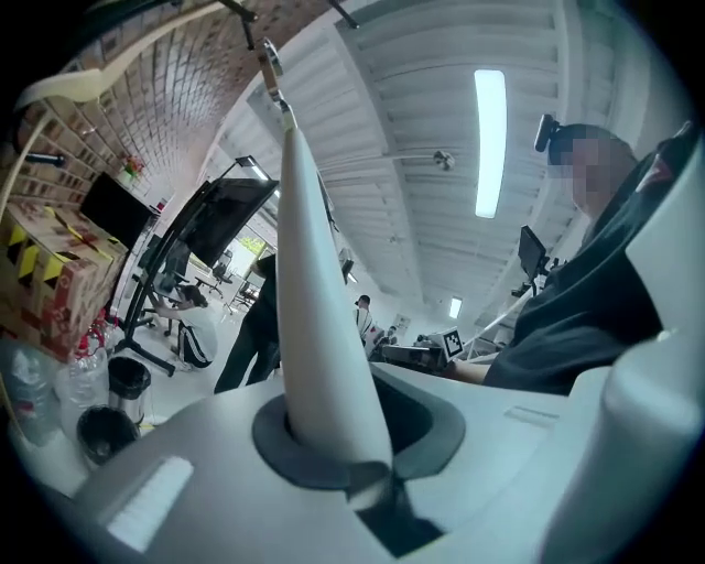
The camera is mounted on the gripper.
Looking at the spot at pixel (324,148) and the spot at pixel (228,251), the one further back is the spot at pixel (228,251).
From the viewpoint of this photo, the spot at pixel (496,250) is 1.8 metres away.
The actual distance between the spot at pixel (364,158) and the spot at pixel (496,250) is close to 2.1 metres.
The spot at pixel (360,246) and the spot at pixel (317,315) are 3.8 metres apart.
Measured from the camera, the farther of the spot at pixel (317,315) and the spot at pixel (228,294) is the spot at pixel (228,294).
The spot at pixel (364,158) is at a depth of 1.6 metres.
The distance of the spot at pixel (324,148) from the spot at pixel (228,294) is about 4.4 metres.
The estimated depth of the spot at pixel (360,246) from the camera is 3.7 metres.
